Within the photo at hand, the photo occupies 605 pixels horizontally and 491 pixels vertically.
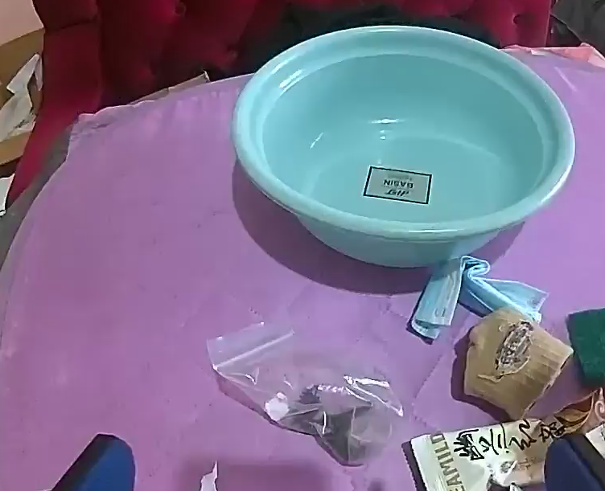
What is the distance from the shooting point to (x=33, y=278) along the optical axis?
42.7cm

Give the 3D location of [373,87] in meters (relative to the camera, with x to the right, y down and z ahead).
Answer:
(0.068, -0.158, 0.473)

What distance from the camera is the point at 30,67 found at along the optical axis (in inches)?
46.58

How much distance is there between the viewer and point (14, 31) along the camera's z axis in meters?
1.13

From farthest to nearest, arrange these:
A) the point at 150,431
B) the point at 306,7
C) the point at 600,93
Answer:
the point at 306,7 > the point at 600,93 > the point at 150,431

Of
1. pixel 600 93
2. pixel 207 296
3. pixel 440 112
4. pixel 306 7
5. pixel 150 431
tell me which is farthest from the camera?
pixel 306 7

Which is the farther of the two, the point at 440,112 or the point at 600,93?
the point at 600,93

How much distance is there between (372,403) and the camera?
30.8 cm

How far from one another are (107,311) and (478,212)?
330 mm

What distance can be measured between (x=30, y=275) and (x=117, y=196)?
11.9 centimetres

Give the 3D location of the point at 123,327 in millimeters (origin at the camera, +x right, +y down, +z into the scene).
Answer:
(-148, 65, 389)

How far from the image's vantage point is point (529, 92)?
15.74 inches

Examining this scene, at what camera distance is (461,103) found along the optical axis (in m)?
0.46

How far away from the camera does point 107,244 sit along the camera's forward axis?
1.454ft

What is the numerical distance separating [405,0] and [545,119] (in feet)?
2.86

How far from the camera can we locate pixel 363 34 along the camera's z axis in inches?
18.16

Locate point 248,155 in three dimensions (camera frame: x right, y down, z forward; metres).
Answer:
(-0.040, -0.066, 0.360)

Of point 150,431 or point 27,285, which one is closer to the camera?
point 150,431

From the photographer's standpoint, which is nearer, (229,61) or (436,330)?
(436,330)

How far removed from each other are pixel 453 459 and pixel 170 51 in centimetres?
106.8

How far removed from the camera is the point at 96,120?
0.55m

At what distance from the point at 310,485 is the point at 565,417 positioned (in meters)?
0.18

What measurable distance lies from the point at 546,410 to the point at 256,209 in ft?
0.98
